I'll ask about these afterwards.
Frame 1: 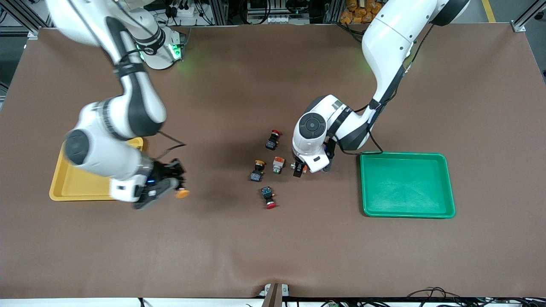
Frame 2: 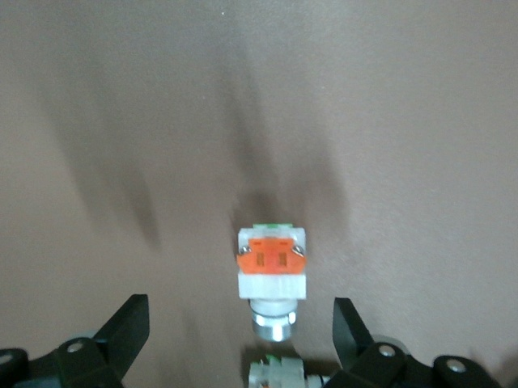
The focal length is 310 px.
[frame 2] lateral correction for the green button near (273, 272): right
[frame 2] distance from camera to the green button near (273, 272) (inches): 6.5
